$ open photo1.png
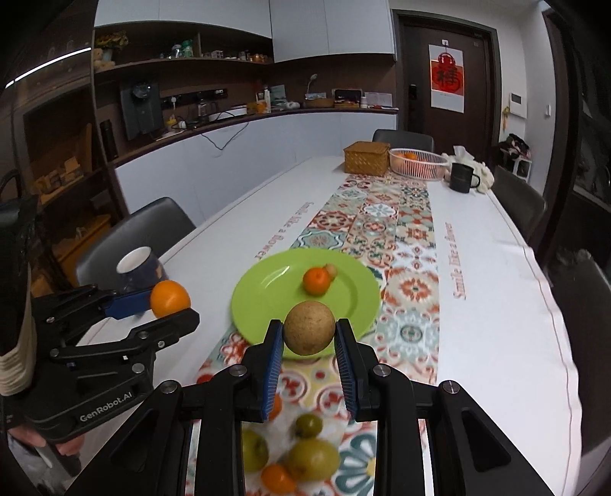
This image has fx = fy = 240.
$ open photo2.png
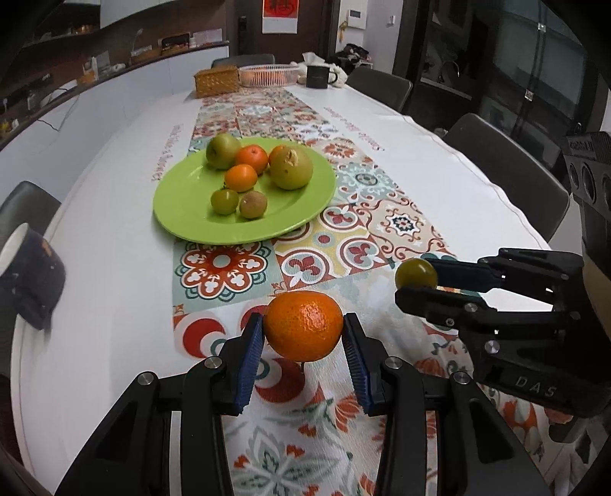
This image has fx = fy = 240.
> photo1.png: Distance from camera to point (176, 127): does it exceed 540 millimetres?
yes
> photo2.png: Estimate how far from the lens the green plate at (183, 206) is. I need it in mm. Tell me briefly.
232 millimetres.
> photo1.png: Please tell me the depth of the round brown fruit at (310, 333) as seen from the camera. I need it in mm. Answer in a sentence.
I'd say 103 millimetres.
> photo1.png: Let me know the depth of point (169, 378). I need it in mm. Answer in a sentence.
Its depth is about 250 millimetres.
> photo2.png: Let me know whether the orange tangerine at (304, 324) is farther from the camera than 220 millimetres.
no
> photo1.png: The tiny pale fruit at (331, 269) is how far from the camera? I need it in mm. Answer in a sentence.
The tiny pale fruit at (331, 269) sits about 363 millimetres away.
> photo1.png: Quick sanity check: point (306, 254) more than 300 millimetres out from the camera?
yes
